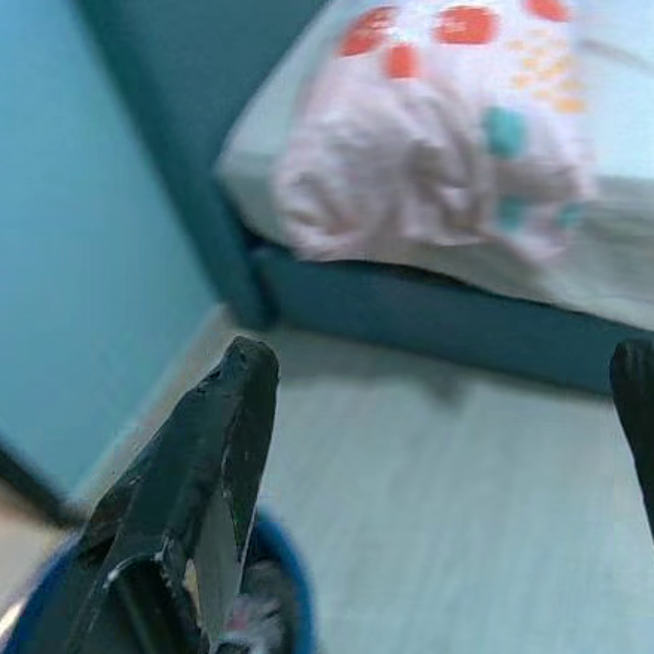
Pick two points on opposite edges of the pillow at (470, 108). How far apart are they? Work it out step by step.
Physical size ≈ 30.6 cm
Endpoints: (302, 108), (584, 108)
Apparent size = 584 - 302 = 282 px
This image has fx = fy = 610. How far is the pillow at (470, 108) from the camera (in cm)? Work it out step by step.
Depth = focal length · physical size / apparent size = 610 · 30.6 / 282 = 66.2 cm
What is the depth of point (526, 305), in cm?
86.8
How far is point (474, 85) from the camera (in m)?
0.615
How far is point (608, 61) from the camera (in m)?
0.835
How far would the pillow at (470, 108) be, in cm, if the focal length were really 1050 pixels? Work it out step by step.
Depth = focal length · physical size / apparent size = 1050 · 30.6 / 282 = 113.9 cm
